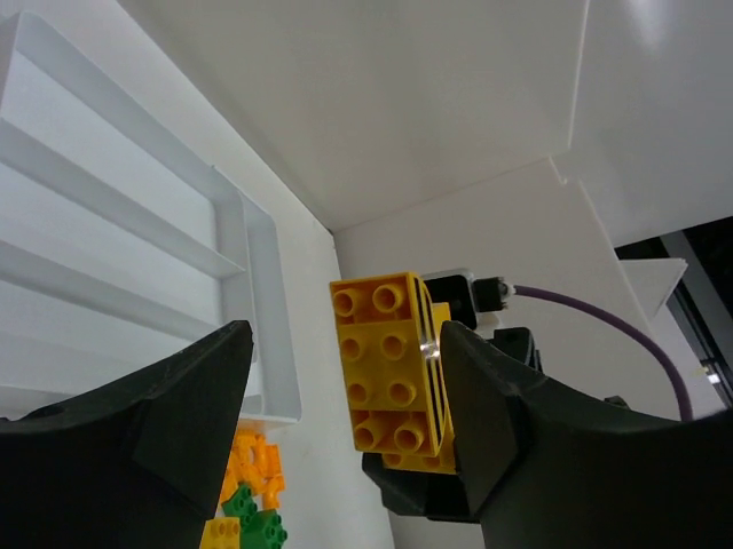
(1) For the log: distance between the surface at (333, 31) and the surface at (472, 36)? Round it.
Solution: ~20 centimeters
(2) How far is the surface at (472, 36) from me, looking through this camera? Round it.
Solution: ~63 centimeters
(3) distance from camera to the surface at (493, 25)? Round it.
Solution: ~62 centimeters
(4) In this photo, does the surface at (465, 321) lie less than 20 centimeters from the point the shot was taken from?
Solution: No
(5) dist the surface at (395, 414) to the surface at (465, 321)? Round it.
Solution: ~17 centimeters
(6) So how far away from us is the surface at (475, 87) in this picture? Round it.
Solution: ~72 centimeters
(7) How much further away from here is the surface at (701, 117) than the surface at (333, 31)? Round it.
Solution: ~32 centimeters
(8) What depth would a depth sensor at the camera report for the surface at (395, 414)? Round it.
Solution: ~15 centimeters
